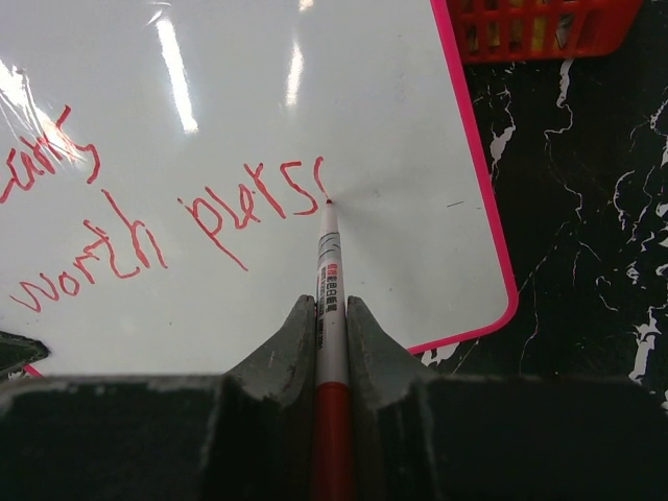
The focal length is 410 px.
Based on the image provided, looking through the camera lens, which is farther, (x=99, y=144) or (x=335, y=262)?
(x=99, y=144)

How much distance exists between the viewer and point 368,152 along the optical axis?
208 mm

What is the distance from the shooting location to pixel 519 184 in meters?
0.290

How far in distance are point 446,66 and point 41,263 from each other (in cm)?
25.8

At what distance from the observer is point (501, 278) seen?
0.244 m

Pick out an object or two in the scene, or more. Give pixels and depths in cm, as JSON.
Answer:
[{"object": "whiteboard", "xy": [261, 104], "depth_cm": 19.7}, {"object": "red-and-white marker", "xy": [331, 303], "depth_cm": 13.1}]

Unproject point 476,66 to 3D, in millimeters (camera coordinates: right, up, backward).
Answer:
(110, 150, -322)

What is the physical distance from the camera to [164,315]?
0.884ft

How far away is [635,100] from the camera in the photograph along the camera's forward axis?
26.9 centimetres

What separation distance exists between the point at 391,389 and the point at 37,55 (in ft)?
0.721

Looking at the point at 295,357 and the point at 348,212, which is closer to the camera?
the point at 295,357

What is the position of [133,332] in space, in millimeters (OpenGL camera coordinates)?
(-141, -53, -279)

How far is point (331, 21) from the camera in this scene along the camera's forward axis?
0.177 meters

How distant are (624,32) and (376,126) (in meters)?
0.185

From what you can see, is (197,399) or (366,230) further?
(366,230)

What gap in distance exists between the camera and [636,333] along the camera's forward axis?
24.3cm

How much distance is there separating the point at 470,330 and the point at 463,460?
253 mm

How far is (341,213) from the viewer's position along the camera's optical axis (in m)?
0.228
